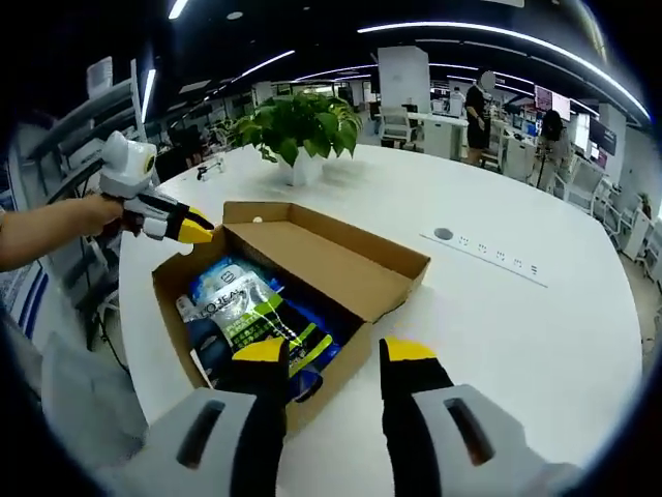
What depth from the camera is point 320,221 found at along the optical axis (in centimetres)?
39.7

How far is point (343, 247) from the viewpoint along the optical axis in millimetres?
367

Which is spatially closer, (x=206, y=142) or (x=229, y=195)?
(x=229, y=195)

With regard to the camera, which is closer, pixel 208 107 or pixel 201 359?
pixel 201 359

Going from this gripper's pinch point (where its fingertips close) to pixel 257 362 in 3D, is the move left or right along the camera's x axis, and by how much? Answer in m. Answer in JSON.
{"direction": "left", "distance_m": 0.043}

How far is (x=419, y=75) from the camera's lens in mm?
3723

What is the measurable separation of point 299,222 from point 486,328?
0.377 meters

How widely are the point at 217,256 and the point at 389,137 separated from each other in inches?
127.45

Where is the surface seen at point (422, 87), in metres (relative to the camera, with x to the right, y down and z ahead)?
(2.182, -3.763, 3.887)

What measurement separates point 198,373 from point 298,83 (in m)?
6.774

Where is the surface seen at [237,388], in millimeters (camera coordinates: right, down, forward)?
(-34, 52, 61)

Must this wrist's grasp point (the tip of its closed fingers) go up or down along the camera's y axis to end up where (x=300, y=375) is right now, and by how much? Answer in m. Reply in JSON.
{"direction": "down", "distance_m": 0.060}

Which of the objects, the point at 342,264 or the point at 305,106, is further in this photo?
the point at 305,106

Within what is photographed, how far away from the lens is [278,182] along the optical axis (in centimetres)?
70.8

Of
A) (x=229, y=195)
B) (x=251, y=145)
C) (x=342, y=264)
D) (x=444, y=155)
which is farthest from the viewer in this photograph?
(x=444, y=155)

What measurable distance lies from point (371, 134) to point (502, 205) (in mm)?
4268

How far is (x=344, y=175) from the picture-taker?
697 mm

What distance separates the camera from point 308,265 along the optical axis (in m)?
0.263

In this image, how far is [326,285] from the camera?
0.221m

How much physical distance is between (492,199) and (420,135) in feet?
9.481

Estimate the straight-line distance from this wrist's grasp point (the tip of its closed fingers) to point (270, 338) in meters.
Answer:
0.099

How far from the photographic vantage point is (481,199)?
0.501m

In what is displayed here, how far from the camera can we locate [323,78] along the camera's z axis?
4.790 metres

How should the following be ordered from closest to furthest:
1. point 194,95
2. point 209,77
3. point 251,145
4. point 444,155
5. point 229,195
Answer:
point 229,195 → point 251,145 → point 444,155 → point 209,77 → point 194,95

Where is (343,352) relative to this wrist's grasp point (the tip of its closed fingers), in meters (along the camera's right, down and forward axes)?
(-0.002, 0.028, 0.027)

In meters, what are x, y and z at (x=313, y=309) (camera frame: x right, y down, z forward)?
(-0.019, 0.069, 0.227)

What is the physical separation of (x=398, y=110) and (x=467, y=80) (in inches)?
133.49
